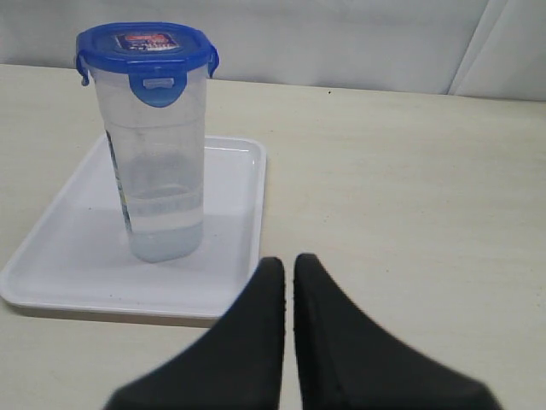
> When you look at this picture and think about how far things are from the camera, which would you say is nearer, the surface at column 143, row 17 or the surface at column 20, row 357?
The surface at column 20, row 357.
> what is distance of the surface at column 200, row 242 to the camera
Roughly 14.8 inches.
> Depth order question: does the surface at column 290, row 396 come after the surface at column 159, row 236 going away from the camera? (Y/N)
N.
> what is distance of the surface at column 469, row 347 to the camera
Roughly 12.4 inches.
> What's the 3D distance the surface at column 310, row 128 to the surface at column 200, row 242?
Roughly 10.3 inches.
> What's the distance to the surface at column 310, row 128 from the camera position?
Roughly 22.6 inches.
